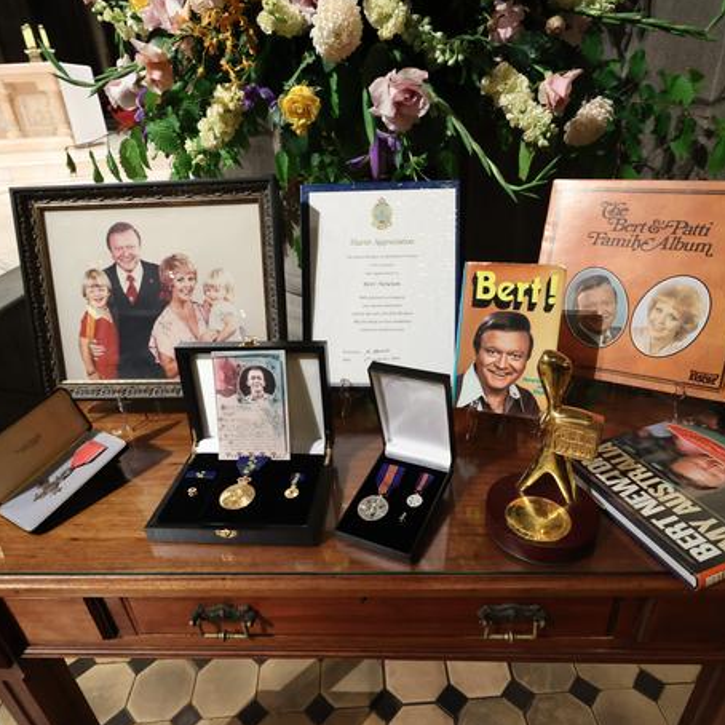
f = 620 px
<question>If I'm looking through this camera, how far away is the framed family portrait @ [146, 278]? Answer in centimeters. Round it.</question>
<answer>89 cm.</answer>
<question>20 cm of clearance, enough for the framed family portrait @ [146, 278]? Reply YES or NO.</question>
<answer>NO.</answer>
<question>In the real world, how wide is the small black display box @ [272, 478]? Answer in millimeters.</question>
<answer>190 mm.</answer>
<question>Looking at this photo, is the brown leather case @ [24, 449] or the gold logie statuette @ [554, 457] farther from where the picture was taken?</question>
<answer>The brown leather case.</answer>
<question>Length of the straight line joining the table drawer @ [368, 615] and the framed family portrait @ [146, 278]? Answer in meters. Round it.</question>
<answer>0.55 m.</answer>
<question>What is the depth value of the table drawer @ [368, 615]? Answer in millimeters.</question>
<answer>766 mm.</answer>
